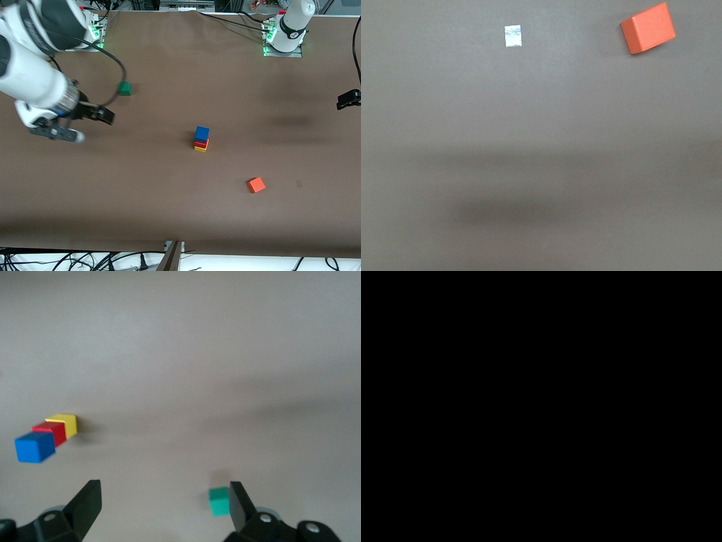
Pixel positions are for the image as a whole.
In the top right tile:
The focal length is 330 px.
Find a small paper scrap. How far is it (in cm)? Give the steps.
Pixel: (514, 37)
Edge pixels: (512, 26), (514, 47)
Size in pixels = √((514 - 512)² + (47 - 26)²) = 21 px
Actual size ≈ 3.0 cm
Distance from the camera = focal length · actual size / size in pixels = 330 · 3.0 / 21 = 47.1 cm
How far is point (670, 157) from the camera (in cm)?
53.8
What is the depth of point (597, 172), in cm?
54.4
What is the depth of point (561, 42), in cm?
49.3
